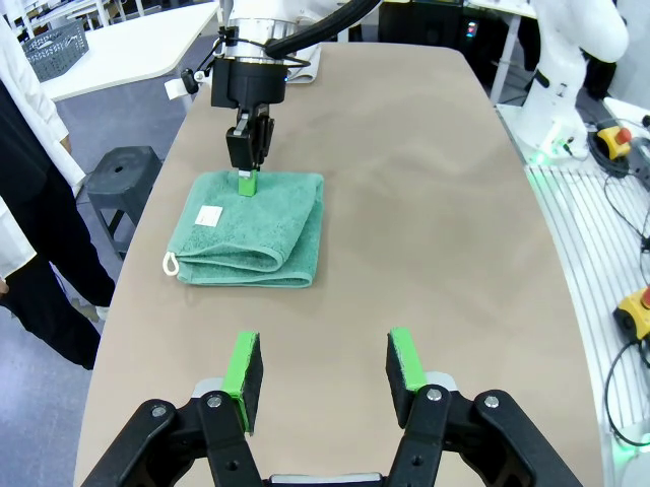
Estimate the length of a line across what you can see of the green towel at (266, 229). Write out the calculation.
True span ≈ 19.0 cm
Edges: (177, 226), (320, 231)
Span in pixels = sqrt((320 - 177)^2 + (231 - 226)^2) = 143 px
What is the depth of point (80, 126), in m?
2.22
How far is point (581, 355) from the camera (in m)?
0.36
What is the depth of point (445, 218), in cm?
48.3
